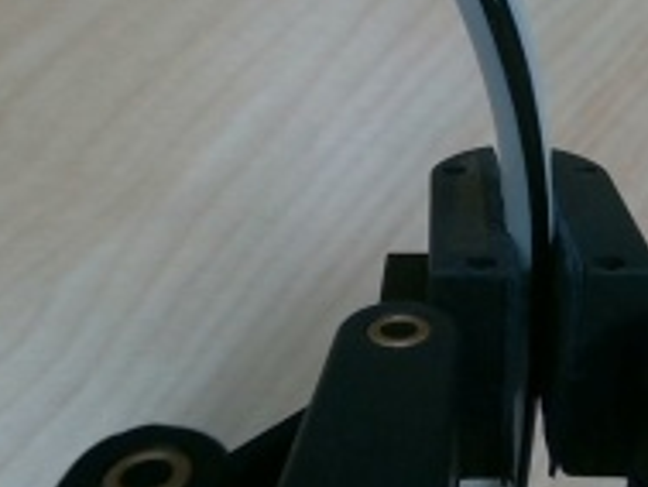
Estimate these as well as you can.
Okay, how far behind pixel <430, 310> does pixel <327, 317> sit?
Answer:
4.2 in
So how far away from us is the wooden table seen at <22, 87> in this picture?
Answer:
8.5 in
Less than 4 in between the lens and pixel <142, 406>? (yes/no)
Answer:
No
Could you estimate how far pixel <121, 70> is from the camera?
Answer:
8.5 in
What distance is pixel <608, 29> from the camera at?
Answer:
8.3 in
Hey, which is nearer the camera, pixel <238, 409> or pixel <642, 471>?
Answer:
Pixel <642, 471>
